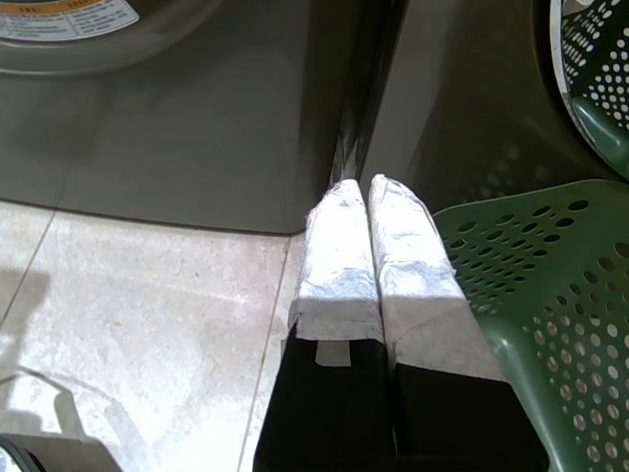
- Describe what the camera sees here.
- Two gripper fingers with pale, worn wrapping on their tips point toward the gap between two dark grey appliance-like fronts. A perforated plastic basket stands to the right, and light tiles cover the floor on the left. Part of a round rim with a label shows at the top left.
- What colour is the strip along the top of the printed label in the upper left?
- Orange.
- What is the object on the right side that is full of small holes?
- It is a plastic laundry basket.
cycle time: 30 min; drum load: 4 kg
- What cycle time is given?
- 30 min.
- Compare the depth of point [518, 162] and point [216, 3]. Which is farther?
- point [518, 162]
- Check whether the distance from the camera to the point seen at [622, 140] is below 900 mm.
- yes
